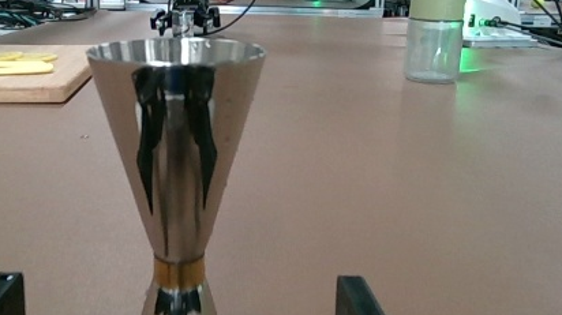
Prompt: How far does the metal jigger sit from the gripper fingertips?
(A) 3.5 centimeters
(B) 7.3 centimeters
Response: (B) 7.3 centimeters

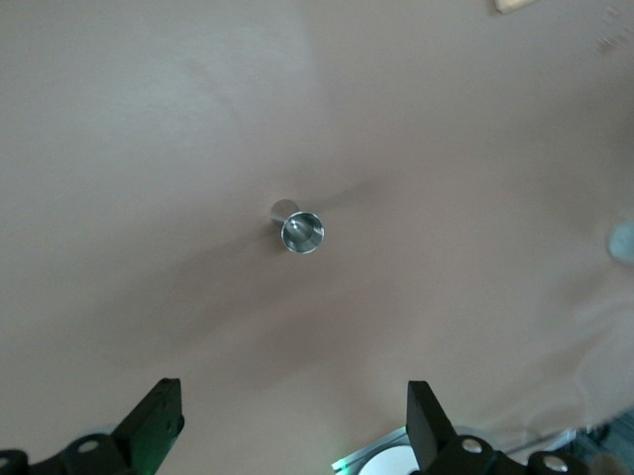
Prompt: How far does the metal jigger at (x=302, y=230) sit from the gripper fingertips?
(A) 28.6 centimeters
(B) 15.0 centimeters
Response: (A) 28.6 centimeters

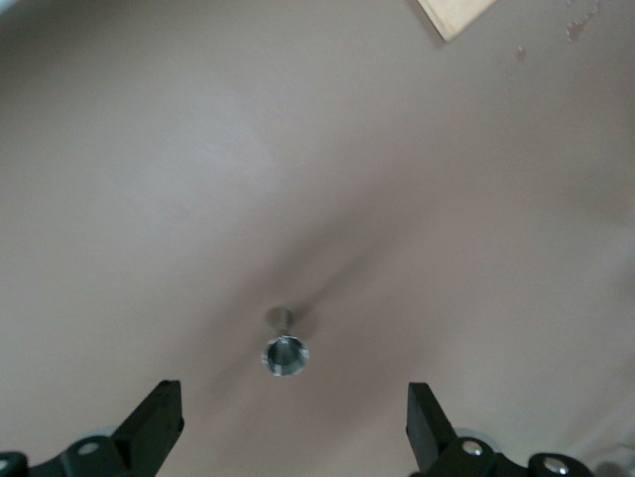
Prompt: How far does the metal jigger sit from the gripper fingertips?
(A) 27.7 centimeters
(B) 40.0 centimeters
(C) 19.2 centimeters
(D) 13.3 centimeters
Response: (A) 27.7 centimeters

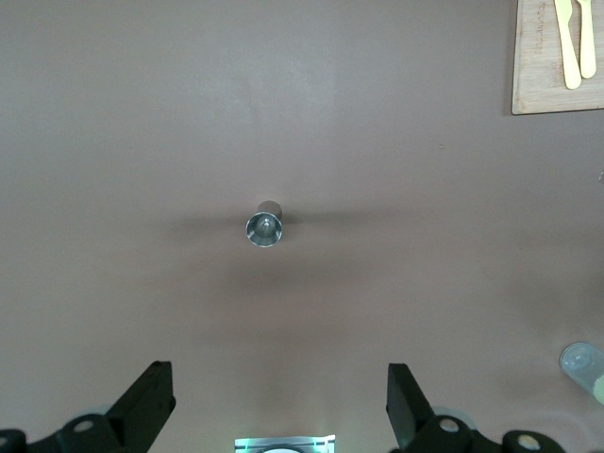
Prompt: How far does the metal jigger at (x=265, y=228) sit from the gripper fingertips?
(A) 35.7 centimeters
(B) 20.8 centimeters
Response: (A) 35.7 centimeters

